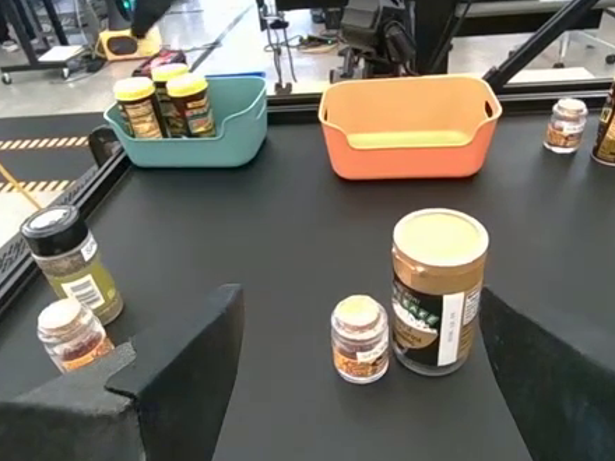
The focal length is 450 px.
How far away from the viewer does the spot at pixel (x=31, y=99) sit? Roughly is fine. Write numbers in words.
Twelve feet
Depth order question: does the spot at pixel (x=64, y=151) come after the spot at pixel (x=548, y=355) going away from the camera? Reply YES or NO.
YES
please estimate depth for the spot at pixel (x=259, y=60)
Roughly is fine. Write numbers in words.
Eleven feet
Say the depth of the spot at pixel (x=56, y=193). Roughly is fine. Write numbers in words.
Eight feet
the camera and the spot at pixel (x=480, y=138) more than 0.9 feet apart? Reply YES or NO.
YES
